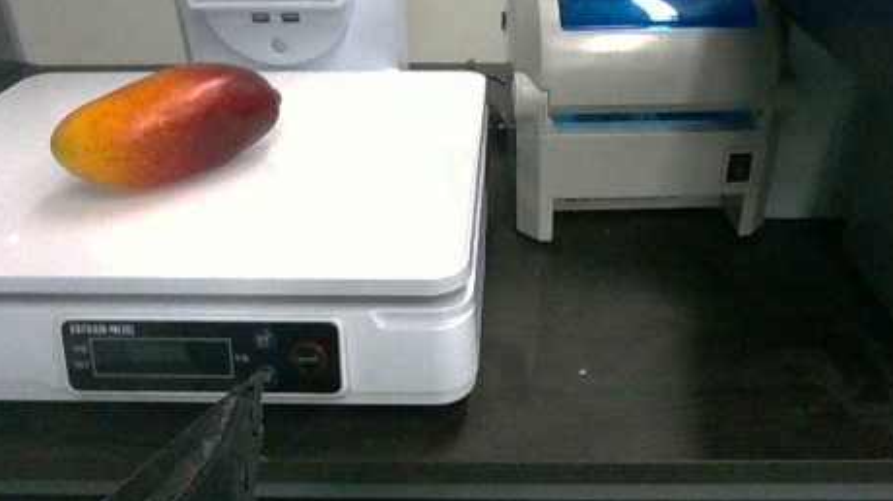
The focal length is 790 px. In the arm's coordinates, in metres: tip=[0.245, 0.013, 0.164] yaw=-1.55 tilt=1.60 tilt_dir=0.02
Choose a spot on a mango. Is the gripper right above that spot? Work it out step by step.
Mango: pixel (167, 125)
Going straight down, the gripper lands: below the image
Gap right in the image ≈ -0.182 m
Gap up in the image ≈ 0.302 m
Image right, in the arm's axes = (cos(yaw), sin(yaw)) = (cos(-1.55), sin(-1.55)) = (0.021, -1.000)
Image up, in the arm's axes = (-sin(yaw), cos(yaw)) = (1.000, 0.021)
Move = gap right × image right + gap up × image up = -0.182 × (0.021, -1.000) + 0.302 × (1.000, 0.021) = (0.298, 0.188) m
Target = tip + move = (0.245, 0.013) + (0.298, 0.188) = (0.543, 0.201) m
Distance to move = √(0.298² + 0.188²) = 0.352 m
Lined up (within 0.02 m)? 0.352 ≥ 0.02, so no
